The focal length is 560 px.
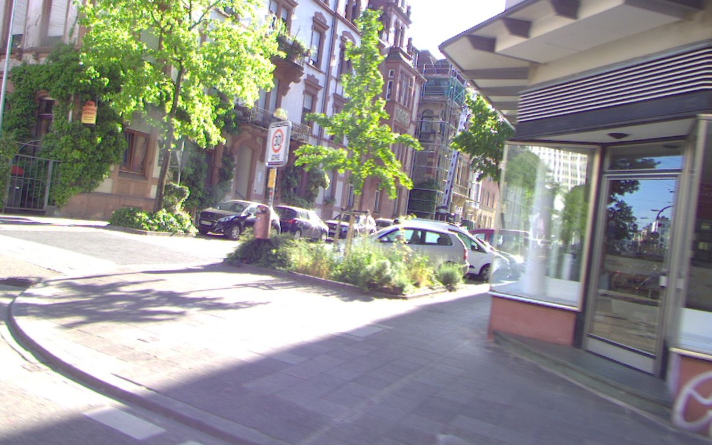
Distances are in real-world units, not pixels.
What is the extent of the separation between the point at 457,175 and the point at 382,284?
47.8 metres

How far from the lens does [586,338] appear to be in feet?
23.6

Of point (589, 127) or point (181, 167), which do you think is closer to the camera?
point (589, 127)

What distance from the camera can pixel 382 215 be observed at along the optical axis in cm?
4275

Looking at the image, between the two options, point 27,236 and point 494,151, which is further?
point 494,151

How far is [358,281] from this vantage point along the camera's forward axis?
36.8 feet

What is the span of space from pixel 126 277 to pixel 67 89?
11.0 metres

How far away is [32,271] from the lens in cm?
849

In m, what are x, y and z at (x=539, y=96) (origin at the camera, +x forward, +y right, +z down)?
(7.37, 2.28, -1.53)

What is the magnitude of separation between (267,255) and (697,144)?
27.2 feet

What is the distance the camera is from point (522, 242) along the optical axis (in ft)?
45.0

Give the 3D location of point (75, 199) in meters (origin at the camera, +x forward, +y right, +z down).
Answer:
(17.94, -9.40, -0.75)

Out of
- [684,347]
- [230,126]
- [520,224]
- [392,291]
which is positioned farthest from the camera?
[230,126]

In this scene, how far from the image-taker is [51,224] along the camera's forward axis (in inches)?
605

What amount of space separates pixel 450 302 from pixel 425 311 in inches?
76.5

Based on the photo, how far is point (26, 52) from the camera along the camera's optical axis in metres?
18.7

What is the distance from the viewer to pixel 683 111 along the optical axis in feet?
18.0

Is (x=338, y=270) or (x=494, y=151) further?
(x=494, y=151)

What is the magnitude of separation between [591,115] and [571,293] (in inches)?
96.5

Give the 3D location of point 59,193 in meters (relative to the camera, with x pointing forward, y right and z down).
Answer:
(17.30, -9.60, -0.90)

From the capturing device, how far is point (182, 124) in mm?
18325

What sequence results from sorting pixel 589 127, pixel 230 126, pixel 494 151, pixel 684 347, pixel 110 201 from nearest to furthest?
pixel 684 347 → pixel 589 127 → pixel 110 201 → pixel 230 126 → pixel 494 151

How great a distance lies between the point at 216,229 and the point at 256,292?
11585 millimetres
